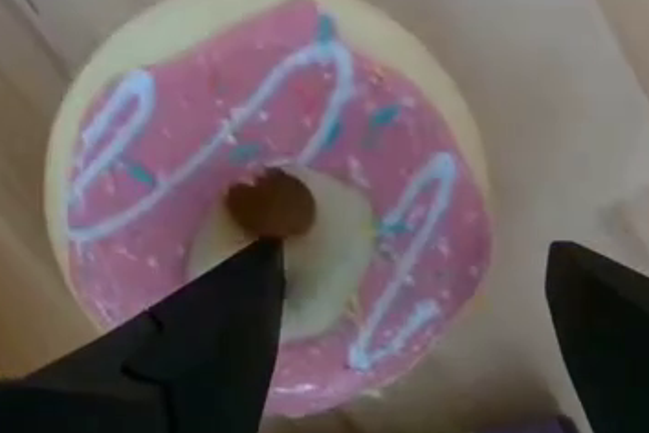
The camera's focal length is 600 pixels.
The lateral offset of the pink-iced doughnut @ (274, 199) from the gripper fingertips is 2.7 cm left.
